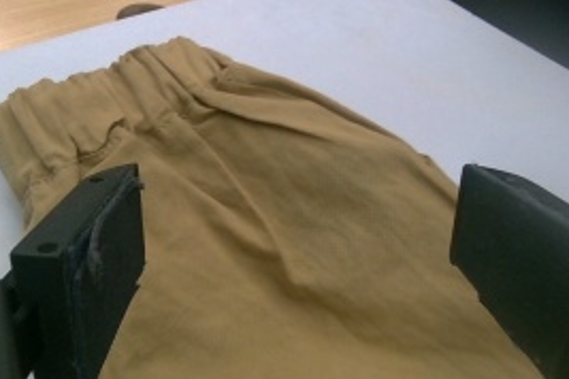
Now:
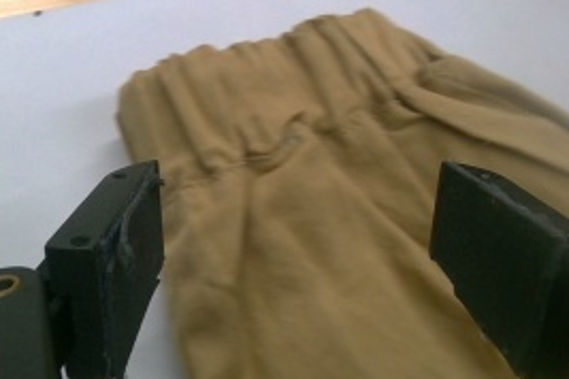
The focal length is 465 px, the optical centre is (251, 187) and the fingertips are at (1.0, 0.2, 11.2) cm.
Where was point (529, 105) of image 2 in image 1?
[295, 91]
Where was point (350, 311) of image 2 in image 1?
[175, 264]
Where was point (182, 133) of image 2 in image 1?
[29, 145]
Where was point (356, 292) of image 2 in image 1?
[178, 248]
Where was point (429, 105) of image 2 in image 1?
[217, 101]
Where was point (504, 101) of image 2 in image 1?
[277, 91]
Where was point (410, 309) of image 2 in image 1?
[225, 257]
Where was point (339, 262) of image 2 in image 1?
[160, 226]
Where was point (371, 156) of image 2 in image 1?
[183, 145]
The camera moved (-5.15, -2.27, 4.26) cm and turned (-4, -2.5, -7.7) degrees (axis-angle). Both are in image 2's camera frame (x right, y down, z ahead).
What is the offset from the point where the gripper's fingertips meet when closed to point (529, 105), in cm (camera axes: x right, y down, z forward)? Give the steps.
In image 1: (295, 91)
Lens distortion: small
Without the rotation = (295, 91) rotated by (4, 2.5, 7.7) degrees = (331, 64)
Disparity in x = 331 - 529 = -198 px
Pixels from centre = 331 - 251 = 80 px
Depth = (focal length × move right - pixels from centre × move ahead) / disparity = (465 × (-5.15) - 80 × 4.26) / (-198) = (-2394.75 - 340.8) / (-198) = -2735.55 / (-198) = 13.8 cm
Right of the camera = (x - centre x) × depth / focal length = (529 - 251) × 13.8 / 465 = 8.3 cm
Down from the camera = (y - centre y) × depth / focal length = (105 - 187) × 13.8 / 465 = -2.4 cm
From the fingertips = (right, down, depth) - fingertips = (8.3, -2.4, 13.8) - (1.0, 0.2, 11.2) = (7.3, -2.6, 2.6) cm
If I closed now, would that point be between the fingertips? no
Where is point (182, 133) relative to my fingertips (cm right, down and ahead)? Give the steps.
In image 1: (29, 145)
Lens distortion: small
Without the rotation = (29, 145) rotated by (4, 2.5, 7.7) degrees = (61, 85)
Disparity in x = 61 - 182 = -121 px
Pixels from centre = 61 - 251 = -190 px
Depth = (focal length × move right - pixels from centre × move ahead) / disparity = (465 × (-5.15) - (-190) × 4.26) / (-121) = (-2394.75 - (-809.4)) / (-121) = -1585.35 / (-121) = 13.1 cm
Right of the camera = (x - centre x) × depth / focal length = (182 - 251) × 13.1 / 465 = -1.9 cm
Down from the camera = (y - centre y) × depth / focal length = (133 - 187) × 13.1 / 465 = -1.5 cm
From the fingertips = (right, down, depth) - fingertips = (-1.9, -1.5, 13.1) - (1.0, 0.2, 11.2) = (-2.9, -1.7, 1.9) cm
If I closed now, would that point be between the fingertips? no
